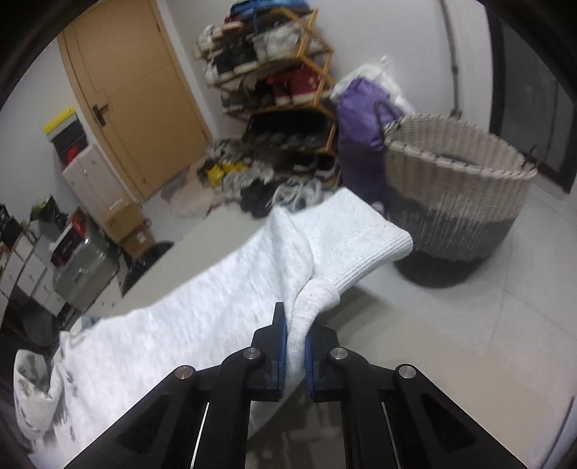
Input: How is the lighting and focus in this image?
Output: The room is lit well enough to see clearly, though the edges are darker and the background is a little soft.
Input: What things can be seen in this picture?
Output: In view are a white cloth held by a black gripper, a woven basket, a purple bag, a rack of shoes, more shoes on the floor, and a wooden door.
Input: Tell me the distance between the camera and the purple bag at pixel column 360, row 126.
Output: 62.8 centimeters.
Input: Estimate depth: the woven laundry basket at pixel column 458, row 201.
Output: 33.5 centimeters.
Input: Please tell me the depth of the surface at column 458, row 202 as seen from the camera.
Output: 33.5 centimeters.
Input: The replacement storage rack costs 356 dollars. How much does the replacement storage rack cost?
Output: 356 dollars
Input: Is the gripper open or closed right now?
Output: The gripper is nearly closed, with its fingers pinching the white cloth.
